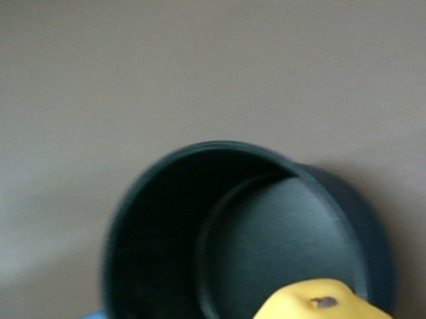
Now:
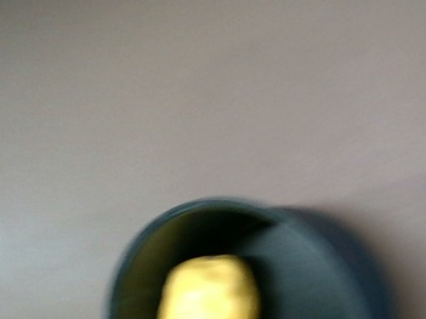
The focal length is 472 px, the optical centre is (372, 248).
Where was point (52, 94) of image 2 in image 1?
[56, 44]
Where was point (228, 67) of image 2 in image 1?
[236, 17]
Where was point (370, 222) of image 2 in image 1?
[377, 180]
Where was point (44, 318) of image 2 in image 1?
[42, 275]
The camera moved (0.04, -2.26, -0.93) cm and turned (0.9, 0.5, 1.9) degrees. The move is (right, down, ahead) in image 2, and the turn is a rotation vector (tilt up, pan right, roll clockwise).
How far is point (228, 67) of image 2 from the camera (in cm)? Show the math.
Match in image 1: (236, 17)
Lens distortion: small
Corrected for the turn = (236, 17) rotated by (-0.9, -0.5, -1.9) degrees = (225, 30)
Parallax in y = 30 − 67 = -37 px
Pixels from centre = 30 − 248 = -218 px
Depth = (focal length × move down − pixels from centre × move ahead) / parallax = (472 × (-2.26) − (-218) × (-0.93)) / (-37) = (-1066.72 − 202.74) / (-37) = -1269.46 / (-37) = 34.3 cm
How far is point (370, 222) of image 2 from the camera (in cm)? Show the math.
Match in image 1: (377, 180)
Lens distortion: small
Corrected for the turn = (377, 180) rotated by (-0.9, -0.5, -1.9) degrees = (371, 187)
Parallax in y = 187 − 222 = -35 px
Pixels from centre = 187 − 248 = -61 px
Depth = (focal length × move down − pixels from centre × move ahead) / parallax = (472 × (-2.26) − (-61) × (-0.93)) / (-35) = (-1066.72 − 56.73) / (-35) = -1123.45 / (-35) = 32.1 cm
